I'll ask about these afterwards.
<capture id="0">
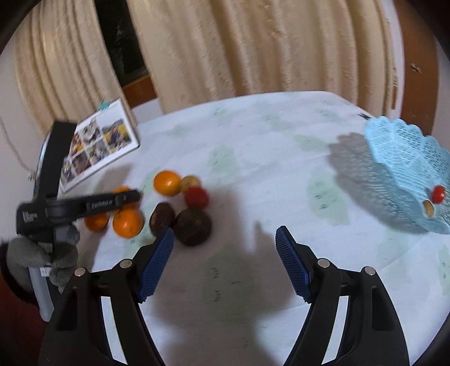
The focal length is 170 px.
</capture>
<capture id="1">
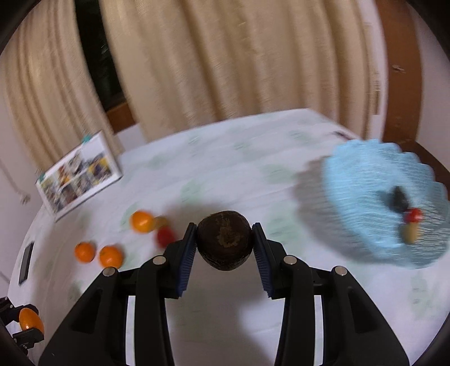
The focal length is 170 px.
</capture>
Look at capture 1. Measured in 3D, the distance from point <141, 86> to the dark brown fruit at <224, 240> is 27.3 inches.
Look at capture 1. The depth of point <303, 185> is 9.7 inches.
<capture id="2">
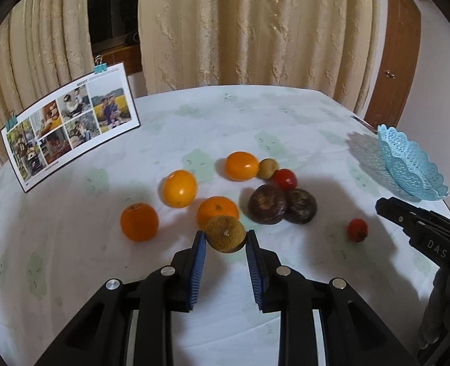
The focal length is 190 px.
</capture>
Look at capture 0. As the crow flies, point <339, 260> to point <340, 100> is 18.3 inches.
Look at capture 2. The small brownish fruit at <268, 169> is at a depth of 8.8 inches.
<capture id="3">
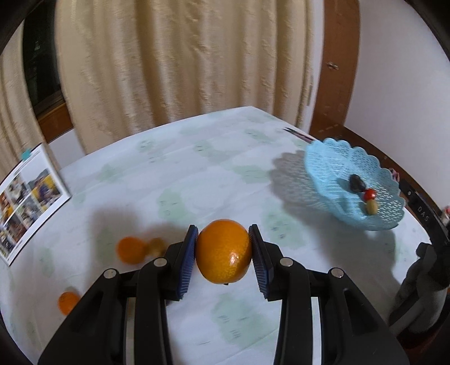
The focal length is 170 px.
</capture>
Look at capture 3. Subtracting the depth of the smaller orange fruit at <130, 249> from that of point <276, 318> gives -1.4 inches.
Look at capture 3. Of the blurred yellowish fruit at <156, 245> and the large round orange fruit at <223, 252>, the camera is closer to the large round orange fruit.
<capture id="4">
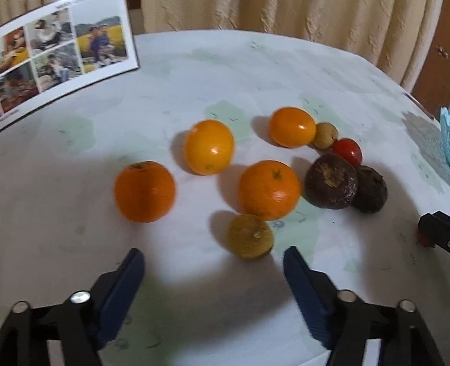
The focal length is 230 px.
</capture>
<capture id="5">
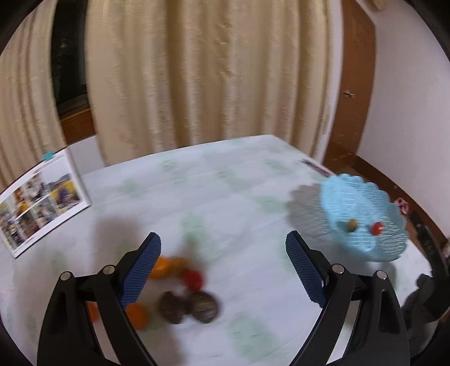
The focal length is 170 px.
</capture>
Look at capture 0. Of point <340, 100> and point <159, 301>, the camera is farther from point <340, 100>.
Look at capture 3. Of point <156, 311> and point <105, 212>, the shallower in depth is point <156, 311>.
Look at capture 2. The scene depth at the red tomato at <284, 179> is 8.2 inches.
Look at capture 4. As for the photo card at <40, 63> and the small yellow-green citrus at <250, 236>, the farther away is the photo card.
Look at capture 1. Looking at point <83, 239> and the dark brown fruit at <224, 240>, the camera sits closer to the dark brown fruit at <224, 240>.
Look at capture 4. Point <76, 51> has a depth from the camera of 8.7 inches.
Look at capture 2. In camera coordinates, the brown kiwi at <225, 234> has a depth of 4.4 inches.
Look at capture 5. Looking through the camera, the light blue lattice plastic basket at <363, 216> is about 11.0 inches away.
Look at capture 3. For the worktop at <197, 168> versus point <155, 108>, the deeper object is point <155, 108>.
